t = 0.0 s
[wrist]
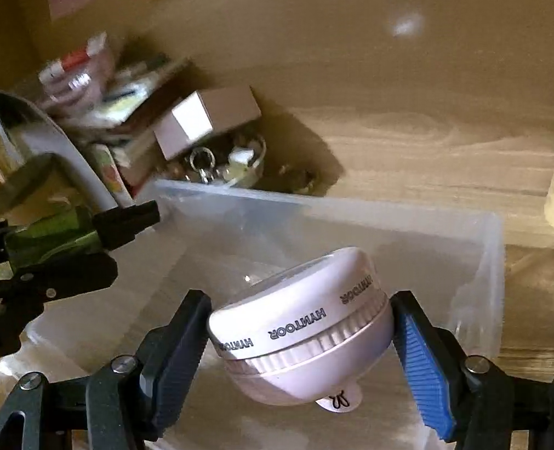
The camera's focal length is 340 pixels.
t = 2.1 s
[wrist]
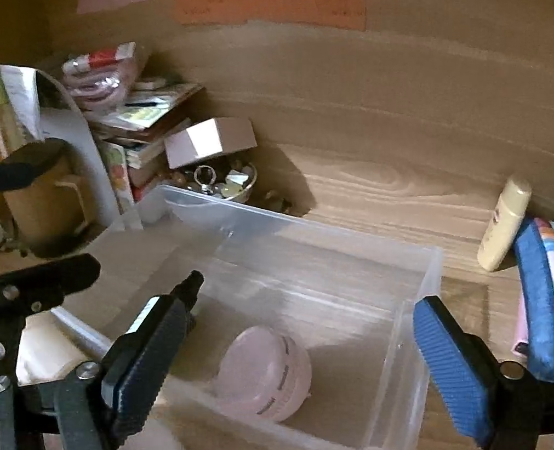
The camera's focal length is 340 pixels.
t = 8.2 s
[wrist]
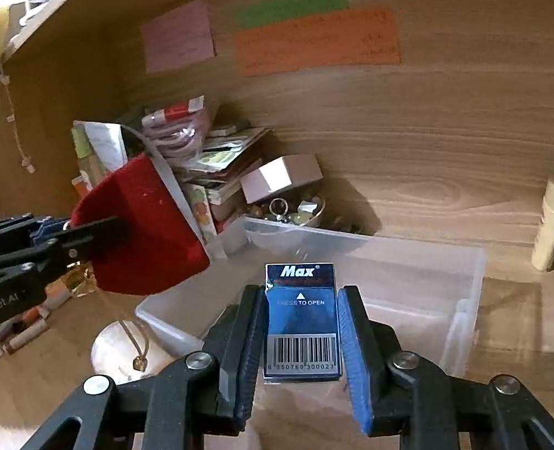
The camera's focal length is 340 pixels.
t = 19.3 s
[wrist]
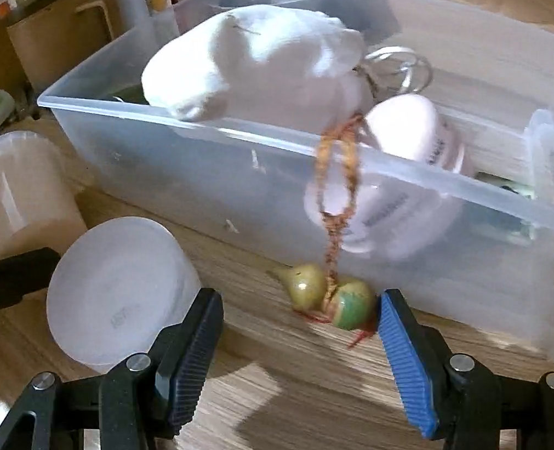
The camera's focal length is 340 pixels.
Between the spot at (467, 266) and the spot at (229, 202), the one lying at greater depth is the spot at (229, 202).
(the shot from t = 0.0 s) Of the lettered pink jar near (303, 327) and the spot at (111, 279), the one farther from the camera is the spot at (111, 279).
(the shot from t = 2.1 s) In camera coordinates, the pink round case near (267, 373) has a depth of 17.6 cm.
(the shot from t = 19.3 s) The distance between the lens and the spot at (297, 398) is 11.2 cm.
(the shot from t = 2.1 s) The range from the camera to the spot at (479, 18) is 21.6 cm.
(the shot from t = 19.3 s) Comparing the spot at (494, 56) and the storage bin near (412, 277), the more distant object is the spot at (494, 56).
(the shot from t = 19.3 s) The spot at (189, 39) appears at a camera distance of 10.4 cm.
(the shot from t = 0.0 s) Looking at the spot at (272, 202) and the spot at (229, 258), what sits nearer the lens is the spot at (272, 202).
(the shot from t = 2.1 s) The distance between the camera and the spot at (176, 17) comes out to 31.8 cm.
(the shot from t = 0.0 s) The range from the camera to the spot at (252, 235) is 25.9 cm.
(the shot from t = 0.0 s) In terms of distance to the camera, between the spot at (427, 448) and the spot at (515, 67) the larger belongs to the spot at (515, 67).
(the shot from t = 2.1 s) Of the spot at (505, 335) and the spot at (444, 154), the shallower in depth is the spot at (505, 335).
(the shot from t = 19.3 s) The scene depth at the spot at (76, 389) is 6.9 cm.
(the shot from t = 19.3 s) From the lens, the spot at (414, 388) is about 7.3 cm away.
